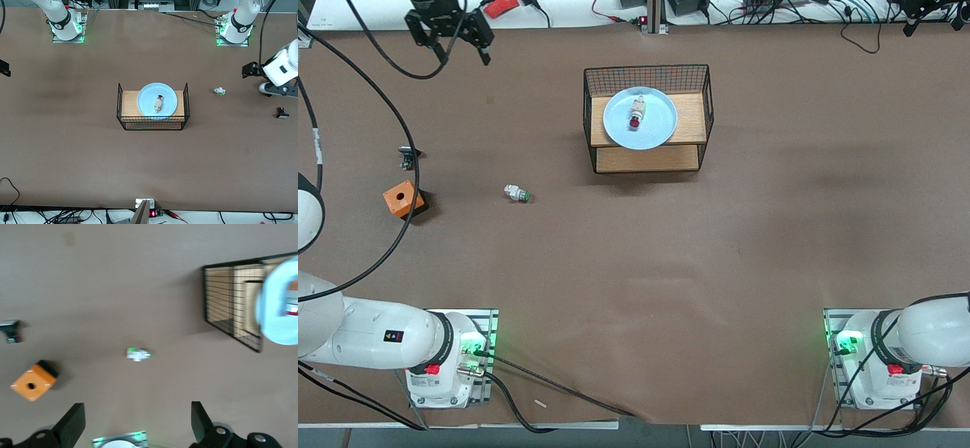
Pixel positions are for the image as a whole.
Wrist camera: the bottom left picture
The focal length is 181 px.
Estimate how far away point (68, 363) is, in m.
0.54
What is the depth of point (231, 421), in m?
0.69
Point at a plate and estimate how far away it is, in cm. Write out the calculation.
Position in the image: (277, 317)
Edges: (276, 267), (276, 343)
Apparent size = 343 - 267 = 76 px
Physical size: about 16.5 cm
Depth = focal length * physical size / apparent size = 181 * 16.5 / 76 = 39.3 cm
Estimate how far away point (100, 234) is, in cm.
43.8
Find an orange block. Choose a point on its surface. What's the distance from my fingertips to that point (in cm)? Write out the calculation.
Where the fingertips would meet: at (139, 406), depth: about 16.4 cm
Orange block: at (33, 381), depth: about 47.8 cm
Ahead = object depth - fingertip depth = 47.8 - 16.4 = 31.4 cm
Right of the fingertips: about -30.3 cm
Down from the fingertips: about 5.5 cm
Distance = sqrt(ahead^2 + right^2 + down^2) = sqrt(31.4^2 + (-30.3)^2 + 5.5^2) = 44.0 cm
